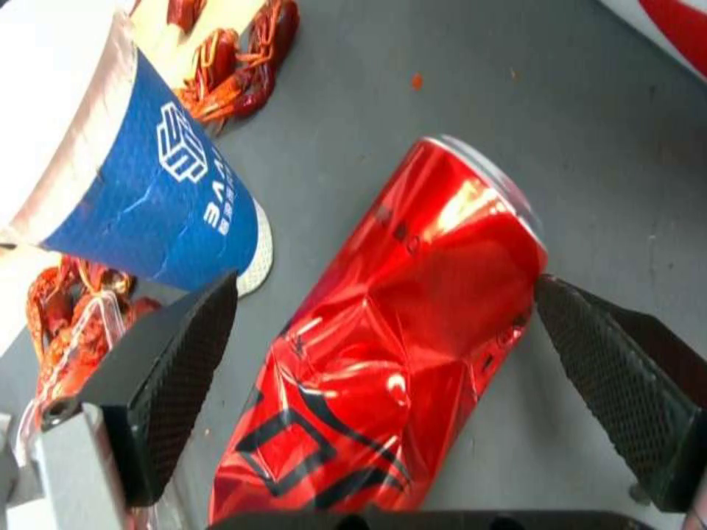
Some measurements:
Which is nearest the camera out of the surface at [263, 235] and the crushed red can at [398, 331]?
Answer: crushed red can at [398, 331]
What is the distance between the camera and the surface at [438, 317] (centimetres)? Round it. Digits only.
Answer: 11
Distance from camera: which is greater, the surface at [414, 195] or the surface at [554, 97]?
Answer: surface at [554, 97]
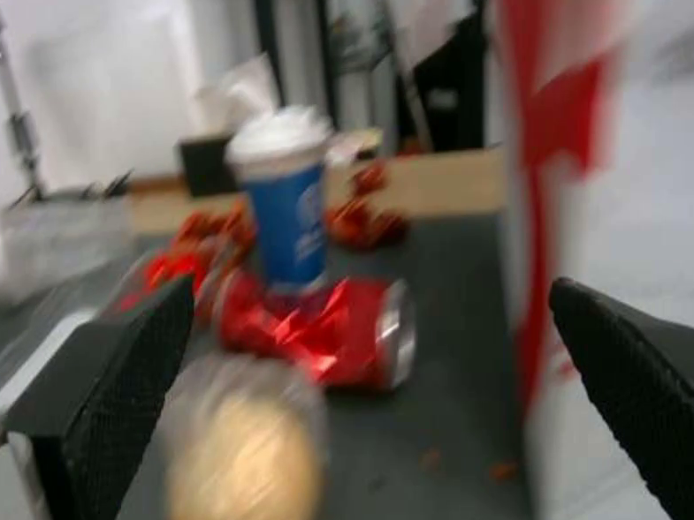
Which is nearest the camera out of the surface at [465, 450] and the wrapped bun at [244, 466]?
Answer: wrapped bun at [244, 466]
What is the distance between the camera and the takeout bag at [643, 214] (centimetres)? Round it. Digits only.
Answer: 16
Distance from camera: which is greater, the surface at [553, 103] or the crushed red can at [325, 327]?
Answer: crushed red can at [325, 327]
